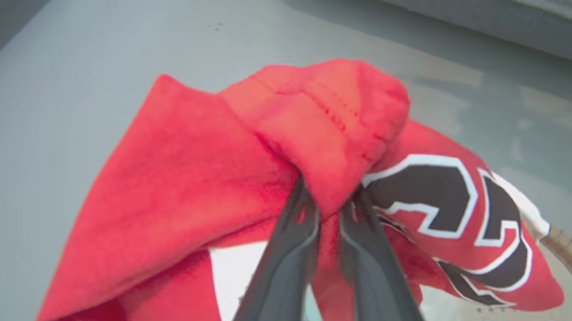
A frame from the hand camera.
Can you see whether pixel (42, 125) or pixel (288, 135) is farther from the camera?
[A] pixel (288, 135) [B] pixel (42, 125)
[B] pixel (42, 125)
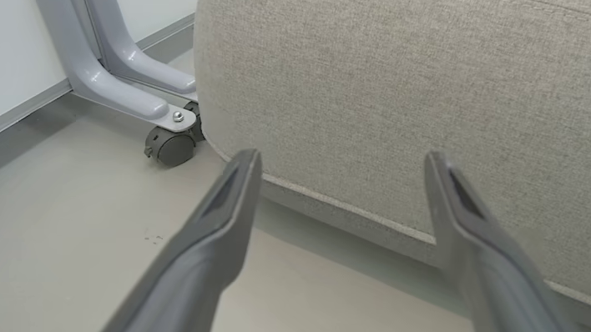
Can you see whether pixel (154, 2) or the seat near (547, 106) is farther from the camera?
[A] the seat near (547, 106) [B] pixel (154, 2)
[B] pixel (154, 2)
